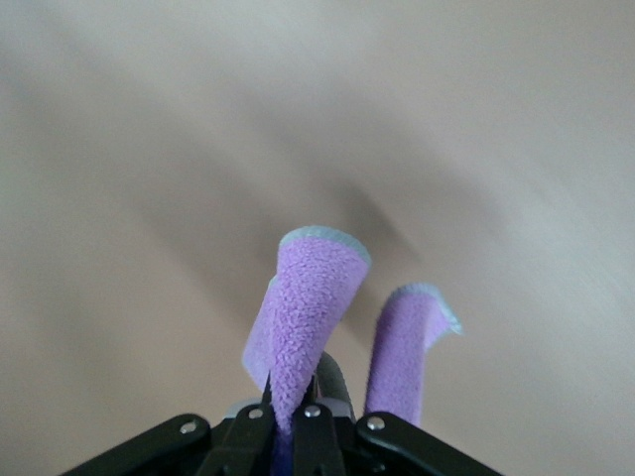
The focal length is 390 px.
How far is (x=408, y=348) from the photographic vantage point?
168 millimetres

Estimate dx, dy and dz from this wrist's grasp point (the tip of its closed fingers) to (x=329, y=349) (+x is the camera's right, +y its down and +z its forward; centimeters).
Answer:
(2.1, 5.0, 21.9)

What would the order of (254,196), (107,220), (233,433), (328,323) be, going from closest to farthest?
(233,433)
(328,323)
(254,196)
(107,220)

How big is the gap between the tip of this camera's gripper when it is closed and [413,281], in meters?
0.21

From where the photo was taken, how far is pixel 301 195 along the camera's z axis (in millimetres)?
383

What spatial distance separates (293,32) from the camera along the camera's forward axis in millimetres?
373

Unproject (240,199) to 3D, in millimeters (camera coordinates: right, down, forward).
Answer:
(-85, -42, 410)

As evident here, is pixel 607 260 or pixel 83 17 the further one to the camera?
pixel 83 17

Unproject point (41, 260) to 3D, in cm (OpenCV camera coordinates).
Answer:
(-38.8, 2.9, 52.9)

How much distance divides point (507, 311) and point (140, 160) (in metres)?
0.42

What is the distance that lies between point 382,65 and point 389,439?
323mm

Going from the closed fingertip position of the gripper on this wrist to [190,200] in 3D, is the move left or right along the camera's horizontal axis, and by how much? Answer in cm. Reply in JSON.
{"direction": "left", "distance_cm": 13.6}

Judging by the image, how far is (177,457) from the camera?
3.96 inches

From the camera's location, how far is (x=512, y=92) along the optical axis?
1.006ft

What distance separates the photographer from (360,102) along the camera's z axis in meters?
0.35

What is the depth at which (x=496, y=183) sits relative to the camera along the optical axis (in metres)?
0.32

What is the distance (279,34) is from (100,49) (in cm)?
24.0

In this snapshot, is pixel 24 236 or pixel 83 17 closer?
pixel 83 17

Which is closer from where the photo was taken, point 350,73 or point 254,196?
point 350,73

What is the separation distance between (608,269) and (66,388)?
65.0 cm

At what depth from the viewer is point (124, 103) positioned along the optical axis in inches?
18.14

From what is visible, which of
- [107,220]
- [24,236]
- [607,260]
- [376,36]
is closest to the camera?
[607,260]

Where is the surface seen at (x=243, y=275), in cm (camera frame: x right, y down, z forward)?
(-8.3, 3.9, 41.6)

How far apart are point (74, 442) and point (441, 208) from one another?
59.2cm

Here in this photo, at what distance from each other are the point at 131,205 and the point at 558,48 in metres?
0.46

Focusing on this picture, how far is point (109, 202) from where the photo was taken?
1.580 ft

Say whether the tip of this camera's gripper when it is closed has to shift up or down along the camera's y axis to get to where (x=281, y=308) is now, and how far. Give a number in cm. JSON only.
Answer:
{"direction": "up", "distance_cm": 3.3}
